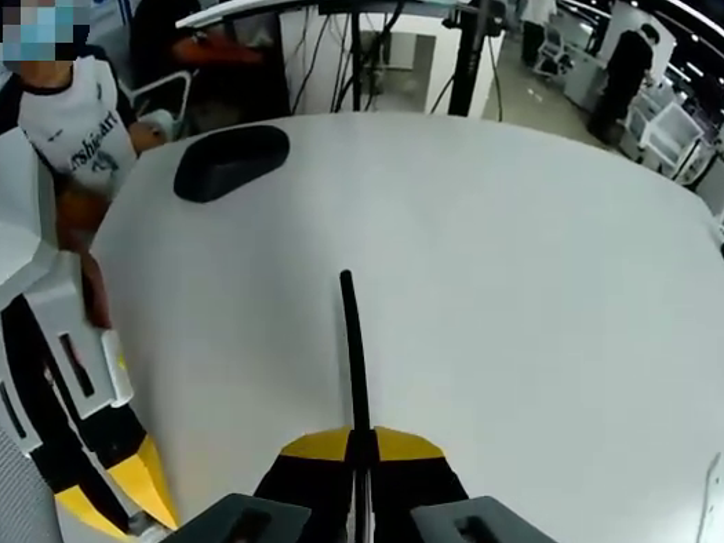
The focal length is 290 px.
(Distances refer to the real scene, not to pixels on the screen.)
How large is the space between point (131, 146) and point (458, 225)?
644 mm

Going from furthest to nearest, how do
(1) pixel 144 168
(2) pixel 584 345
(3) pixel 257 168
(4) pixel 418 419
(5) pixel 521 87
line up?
(5) pixel 521 87, (1) pixel 144 168, (3) pixel 257 168, (2) pixel 584 345, (4) pixel 418 419

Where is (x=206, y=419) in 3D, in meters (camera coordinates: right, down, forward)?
(-0.079, 0.074, 0.119)

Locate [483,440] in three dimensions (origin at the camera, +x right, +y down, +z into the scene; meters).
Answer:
(0.061, 0.082, 0.118)

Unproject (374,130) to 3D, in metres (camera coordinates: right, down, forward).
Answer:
(0.012, -0.134, 0.255)

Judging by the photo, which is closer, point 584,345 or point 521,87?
point 584,345

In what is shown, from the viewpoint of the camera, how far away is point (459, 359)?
142 mm

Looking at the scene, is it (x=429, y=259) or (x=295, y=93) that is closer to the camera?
(x=429, y=259)

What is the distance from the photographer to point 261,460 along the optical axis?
11.0 centimetres

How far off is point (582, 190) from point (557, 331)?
182 mm

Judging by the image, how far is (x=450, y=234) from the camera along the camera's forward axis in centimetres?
18.7

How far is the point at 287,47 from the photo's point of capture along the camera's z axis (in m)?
1.130

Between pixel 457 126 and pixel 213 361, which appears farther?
pixel 457 126

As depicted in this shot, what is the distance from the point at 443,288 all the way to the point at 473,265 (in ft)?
0.094

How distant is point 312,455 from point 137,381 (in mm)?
127

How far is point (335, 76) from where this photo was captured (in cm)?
123.0

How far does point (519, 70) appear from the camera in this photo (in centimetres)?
282.4

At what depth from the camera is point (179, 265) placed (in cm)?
16.9

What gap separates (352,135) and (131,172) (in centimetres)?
24.2

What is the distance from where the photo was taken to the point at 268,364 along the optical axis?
0.137m

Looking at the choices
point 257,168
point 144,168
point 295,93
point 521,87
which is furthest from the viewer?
point 521,87

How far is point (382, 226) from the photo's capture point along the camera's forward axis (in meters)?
0.188

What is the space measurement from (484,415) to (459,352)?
0.120 feet
